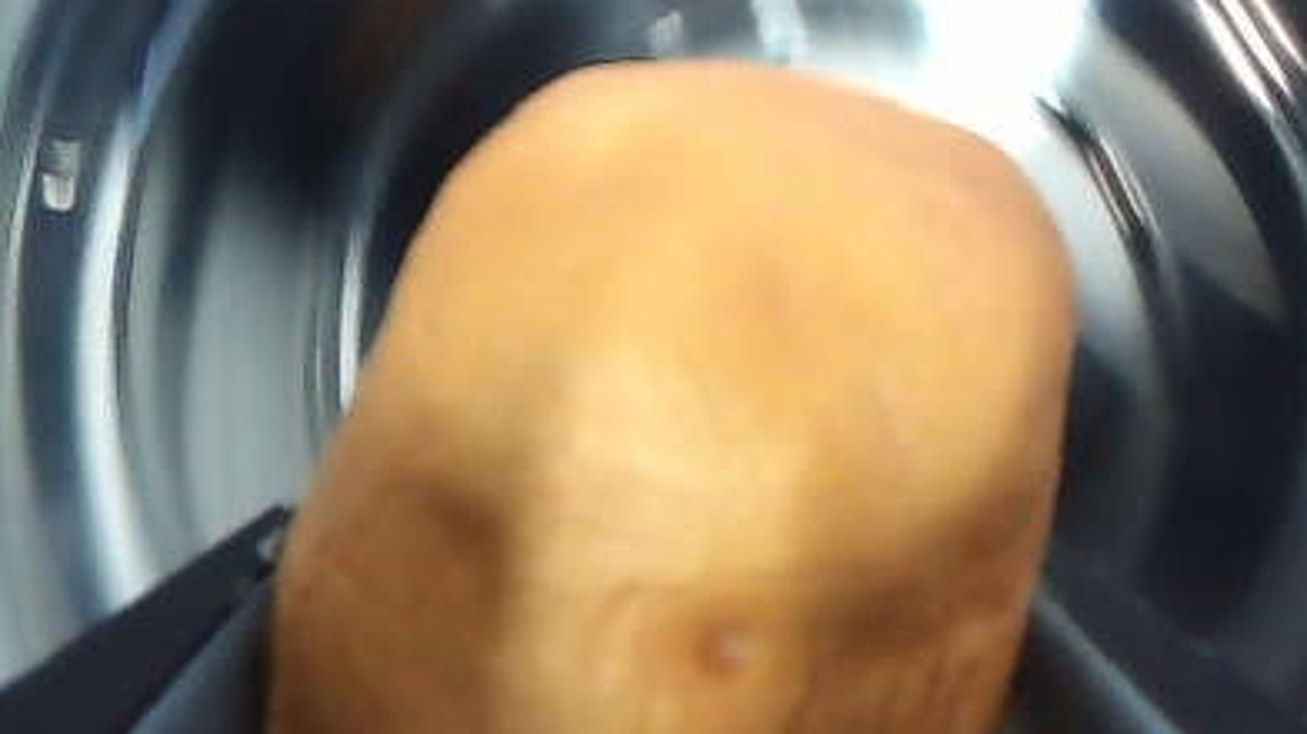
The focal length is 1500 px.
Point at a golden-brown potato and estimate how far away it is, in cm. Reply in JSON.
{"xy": [671, 525], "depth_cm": 8.3}
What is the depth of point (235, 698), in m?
0.09
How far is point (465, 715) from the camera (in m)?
0.09
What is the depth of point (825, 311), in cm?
9.0
